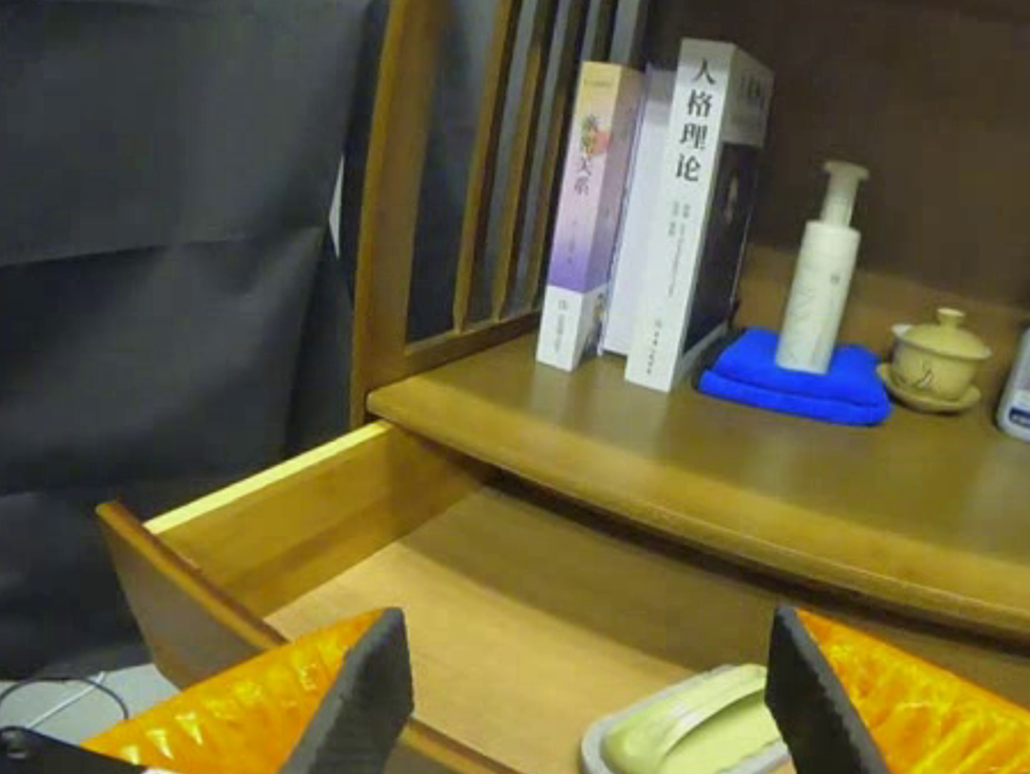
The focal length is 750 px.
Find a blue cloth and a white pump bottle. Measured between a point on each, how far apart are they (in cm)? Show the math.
Blue cloth: pixel (841, 397), depth ~ 48.5 cm
White pump bottle: pixel (832, 243), depth ~ 52.7 cm
Difference in the image plane ~ 12.4 cm
Depth difference = 52.7 - 48.5 = 4.2 cm
Straight-line distance = sqrt(difference in the image plane**2 + depth difference**2) = sqrt(12.4**2 + 4.2**2) = 13.1 cm
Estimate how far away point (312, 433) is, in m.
1.027
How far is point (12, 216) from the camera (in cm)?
61.9
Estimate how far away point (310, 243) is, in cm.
92.4
